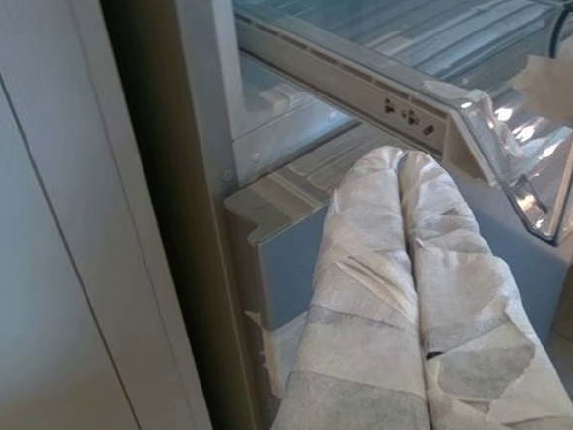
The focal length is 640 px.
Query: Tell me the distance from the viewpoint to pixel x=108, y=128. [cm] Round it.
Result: It's about 42 centimetres away.
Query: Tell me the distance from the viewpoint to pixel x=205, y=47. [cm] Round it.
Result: It's about 42 centimetres away.
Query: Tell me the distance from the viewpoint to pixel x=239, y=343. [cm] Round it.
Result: It's about 57 centimetres away.
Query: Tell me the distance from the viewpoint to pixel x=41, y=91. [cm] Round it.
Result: It's about 38 centimetres away.
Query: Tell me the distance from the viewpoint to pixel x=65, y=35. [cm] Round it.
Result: It's about 37 centimetres away.
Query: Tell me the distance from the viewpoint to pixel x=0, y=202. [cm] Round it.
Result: It's about 39 centimetres away.
